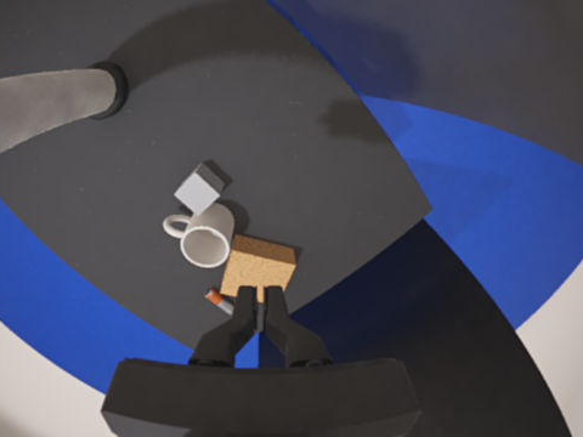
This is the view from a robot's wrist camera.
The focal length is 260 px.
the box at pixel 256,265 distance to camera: 40.9 cm
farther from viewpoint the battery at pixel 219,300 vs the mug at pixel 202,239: the battery
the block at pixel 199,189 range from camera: 34.1 cm
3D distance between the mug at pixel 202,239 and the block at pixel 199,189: 10.7 cm
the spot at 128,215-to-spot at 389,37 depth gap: 14.5 cm
